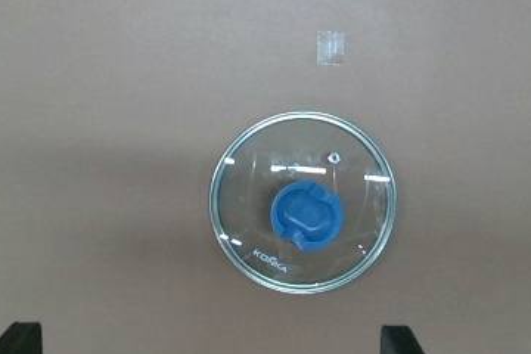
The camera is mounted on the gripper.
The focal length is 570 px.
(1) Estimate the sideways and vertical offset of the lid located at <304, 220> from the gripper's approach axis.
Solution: Right 0.056 metres, down 0.049 metres
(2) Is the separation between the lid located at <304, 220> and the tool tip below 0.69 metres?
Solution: Yes
